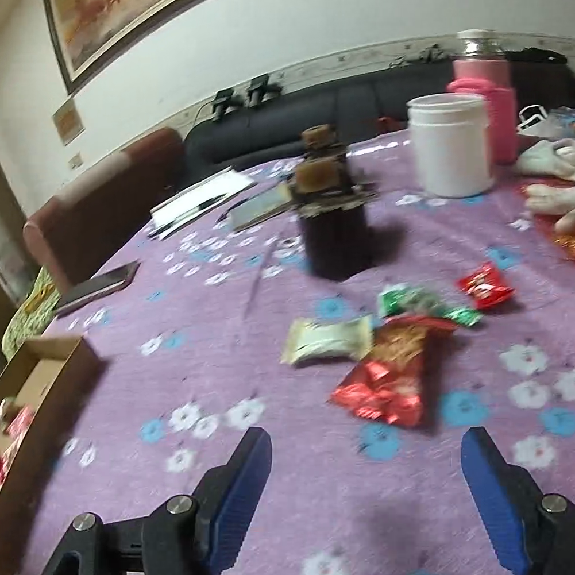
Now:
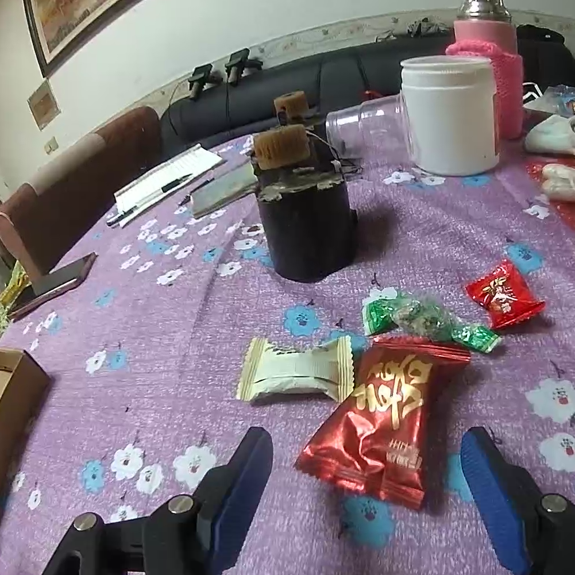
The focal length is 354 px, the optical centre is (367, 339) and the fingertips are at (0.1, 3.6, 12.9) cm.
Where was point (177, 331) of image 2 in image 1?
[229, 318]
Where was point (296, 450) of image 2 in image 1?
[327, 395]
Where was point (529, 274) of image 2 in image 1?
[505, 270]
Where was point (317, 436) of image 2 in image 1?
[344, 382]
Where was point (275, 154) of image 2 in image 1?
[311, 181]
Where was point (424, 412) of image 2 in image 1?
[422, 360]
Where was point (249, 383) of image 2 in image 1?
[292, 350]
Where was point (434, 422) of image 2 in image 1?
[429, 371]
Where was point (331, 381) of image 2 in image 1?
[355, 345]
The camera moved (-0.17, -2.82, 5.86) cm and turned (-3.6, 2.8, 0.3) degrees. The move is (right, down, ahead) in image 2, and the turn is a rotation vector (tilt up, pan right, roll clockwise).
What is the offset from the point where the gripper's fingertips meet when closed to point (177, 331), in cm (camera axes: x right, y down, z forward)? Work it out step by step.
Match in image 1: (229, 318)
Lens distortion: large, but it mostly cancels out here
Corrected for the turn = (229, 318) rotated by (3.6, -2.8, -0.3) degrees = (208, 296)
Shift in y = 296 - 331 = -35 px
Pixels from centre = 296 - 339 = -43 px
Depth = (focal length · move down - pixels from centre · move ahead) / shift = (354 · (-2.82) - (-43) · 5.86) / (-35) = (-998.28 - (-251.98)) / (-35) = -746.3 / (-35) = 21.3 cm
Right of the camera ≈ -12.7 cm
Down from the camera ≈ -0.5 cm
From the fingertips = (right, down, depth) - fingertips = (-12.7, -0.5, 21.3) - (0.1, 3.6, 12.9) = (-12.8, -4.1, 8.4) cm
Is that point where the fingertips would close? no
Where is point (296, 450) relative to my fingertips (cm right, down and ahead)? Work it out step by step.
Match in image 1: (327, 395)
Lens distortion: small
Corrected for the turn = (327, 395) rotated by (3.6, -2.8, -0.3) degrees = (310, 373)
Shift in y = 373 - 450 = -77 px
Pixels from centre = 373 - 339 = 34 px
Depth = (focal length · move down - pixels from centre · move ahead) / shift = (354 · (-2.82) - 34 · 5.86) / (-77) = (-998.28 - 199.24) / (-77) = -1197.52 / (-77) = 15.6 cm
Right of the camera ≈ -3.3 cm
Down from the camera ≈ 5.2 cm
From the fingertips = (right, down, depth) - fingertips = (-3.3, 5.2, 15.6) - (0.1, 3.6, 12.9) = (-3.4, 1.6, 2.7) cm
Is that point where the fingertips would close? no
